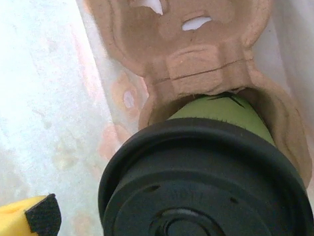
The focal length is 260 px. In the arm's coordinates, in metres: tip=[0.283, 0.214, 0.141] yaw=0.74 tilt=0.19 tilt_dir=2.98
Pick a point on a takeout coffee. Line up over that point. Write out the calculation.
Takeout coffee: pixel (206, 202)
Going straight down, the gripper lands at: (187, 208)
Error right in the picture ≈ 0.007 m
Error up in the picture ≈ 0.005 m
Picture right, in the arm's axes = (cos(yaw), sin(yaw)) = (cos(0.74), sin(0.74)) = (0.738, 0.674)
Picture up, in the arm's axes = (-sin(yaw), cos(yaw)) = (-0.674, 0.738)
Move = error right × picture right + error up × picture up = 0.007 × (0.738, 0.674) + 0.005 × (-0.674, 0.738) = (0.002, 0.008) m
New position = tip + move = (0.283, 0.214) + (0.002, 0.008) = (0.285, 0.222) m
Length of the move = √(0.002² + 0.008²) = 0.008 m
Lined up already (within 0.02 m)? 0.008 < 0.02, so yes
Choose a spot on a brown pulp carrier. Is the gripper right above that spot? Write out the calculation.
Brown pulp carrier: pixel (179, 22)
Going straight down, the gripper lands at: (187, 208)
Error right in the picture ≈ -0.018 m
Error up in the picture ≈ 0.064 m
Picture right, in the arm's axes = (cos(yaw), sin(yaw)) = (cos(0.74), sin(0.74)) = (0.738, 0.674)
Picture up, in the arm's axes = (-sin(yaw), cos(yaw)) = (-0.674, 0.738)
Move = error right × picture right + error up × picture up = -0.018 × (0.738, 0.674) + 0.064 × (-0.674, 0.738) = (-0.056, 0.035) m
New position = tip + move = (0.283, 0.214) + (-0.056, 0.035) = (0.227, 0.249) m
Length of the move = √((-0.056)² + 0.035²) = 0.066 m
Lined up (within 0.02 m)? 0.066 ≥ 0.02, so no
